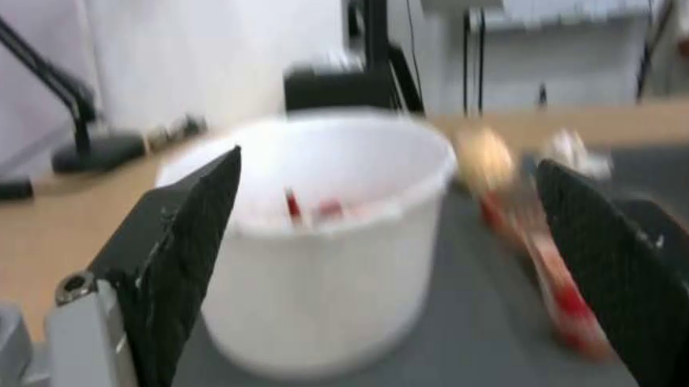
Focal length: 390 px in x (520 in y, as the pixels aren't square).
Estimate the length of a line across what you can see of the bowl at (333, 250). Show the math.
True size ≈ 22.7 cm
Edges: (286, 117), (371, 358)
Apparent size = √((371 − 286)² + (358 − 117)²) = 256 px
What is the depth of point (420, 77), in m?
3.01
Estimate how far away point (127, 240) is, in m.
0.08
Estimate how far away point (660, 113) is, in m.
0.75
